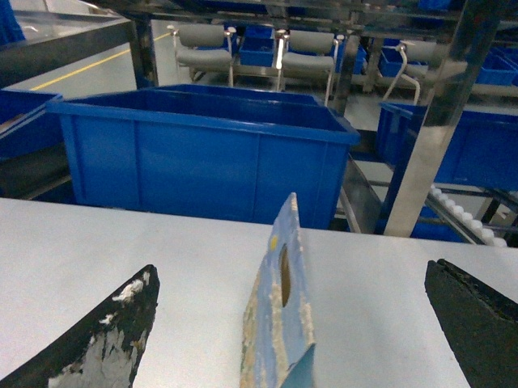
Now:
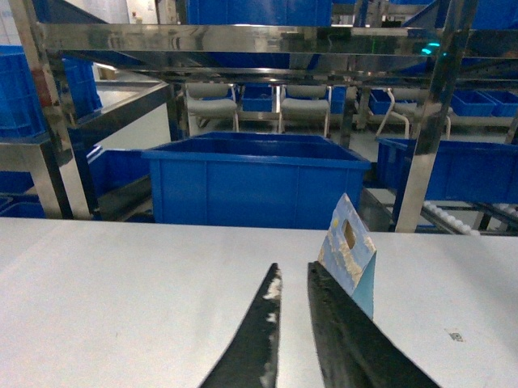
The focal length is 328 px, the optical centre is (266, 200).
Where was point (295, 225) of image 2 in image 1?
[253, 213]
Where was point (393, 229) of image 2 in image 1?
[382, 230]
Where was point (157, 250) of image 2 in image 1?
[44, 245]
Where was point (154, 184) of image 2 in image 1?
[68, 148]
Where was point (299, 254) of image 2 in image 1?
[242, 262]
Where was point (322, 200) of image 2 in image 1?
[290, 182]
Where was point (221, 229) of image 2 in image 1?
[144, 218]
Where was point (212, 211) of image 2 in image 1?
[145, 188]
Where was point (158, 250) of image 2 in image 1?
[44, 246]
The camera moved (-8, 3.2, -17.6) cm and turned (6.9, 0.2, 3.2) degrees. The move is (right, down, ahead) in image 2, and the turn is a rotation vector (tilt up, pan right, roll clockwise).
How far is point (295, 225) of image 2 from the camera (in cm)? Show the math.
Match in image 1: (253, 213)
Lens distortion: small
Without the rotation = (253, 213) rotated by (-6.9, -0.2, -3.2) degrees = (254, 254)
Shift in x = 254 - 295 = -41 px
Pixels from centre = 254 - 266 = -12 px
Depth = (focal length · move right - pixels from centre · move ahead) / shift = (328 · (-8) - (-12) · (-17.6)) / (-41) = (-2624 - 211.2) / (-41) = -2835.2 / (-41) = 69.2 cm
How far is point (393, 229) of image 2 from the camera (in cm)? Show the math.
Match in image 1: (382, 230)
Lens distortion: small
Without the rotation = (382, 230) rotated by (-6.9, -0.2, -3.2) degrees = (385, 264)
Shift in y = 264 - 229 = 35 px
Pixels from centre = 264 - 200 = 64 px
Depth = (focal length · move down - pixels from centre · move ahead) / shift = (328 · 3.2 - 64 · (-17.6)) / 35 = (1049.6 - (-1126.4)) / 35 = 2176 / 35 = 62.2 cm
